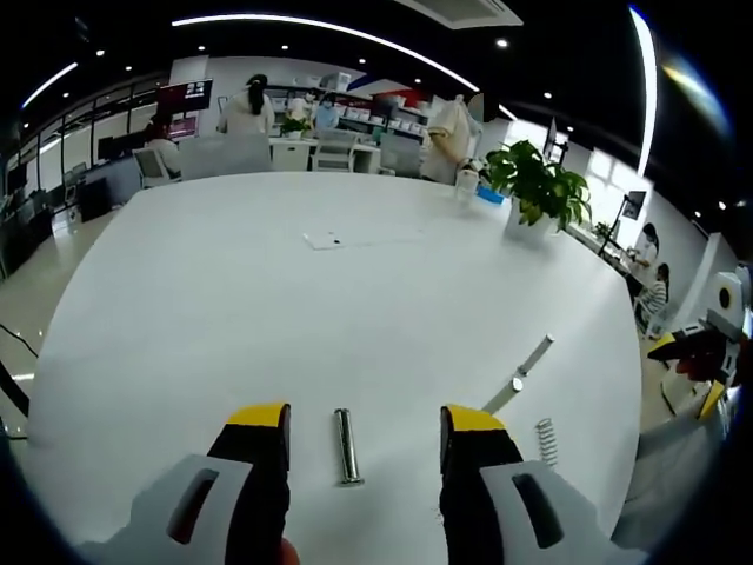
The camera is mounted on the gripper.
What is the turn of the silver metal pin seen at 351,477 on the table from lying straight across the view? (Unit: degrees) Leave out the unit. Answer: 79
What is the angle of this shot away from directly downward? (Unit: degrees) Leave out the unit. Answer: 57
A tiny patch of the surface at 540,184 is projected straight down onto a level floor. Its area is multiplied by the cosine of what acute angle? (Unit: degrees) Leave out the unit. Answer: 89
